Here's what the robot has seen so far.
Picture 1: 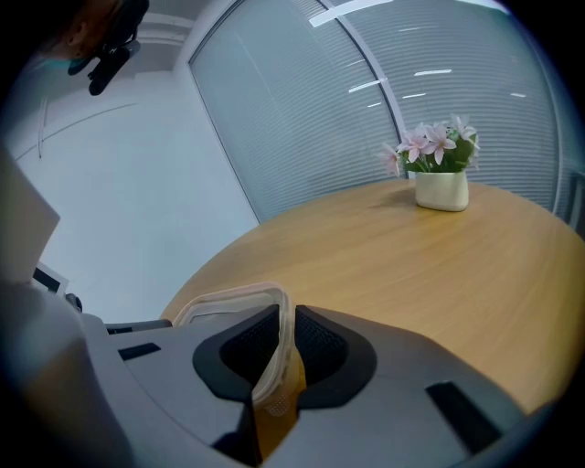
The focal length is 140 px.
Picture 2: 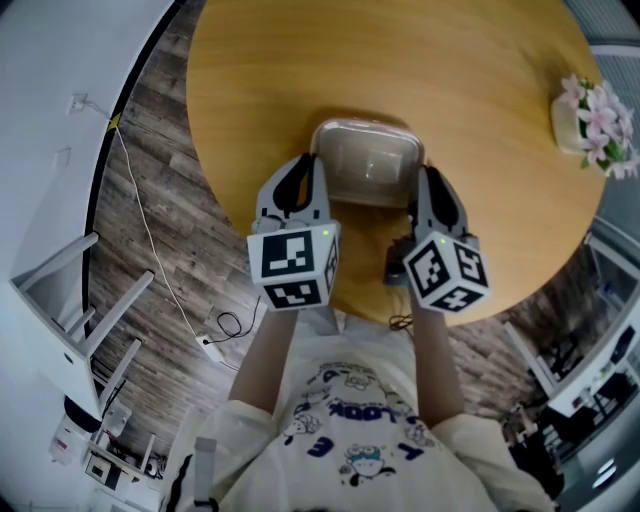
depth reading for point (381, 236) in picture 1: 8.3 inches
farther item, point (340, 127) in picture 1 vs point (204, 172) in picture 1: point (204, 172) in picture 1
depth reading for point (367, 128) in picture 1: 18.7 inches
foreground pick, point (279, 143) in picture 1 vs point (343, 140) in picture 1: point (343, 140) in picture 1
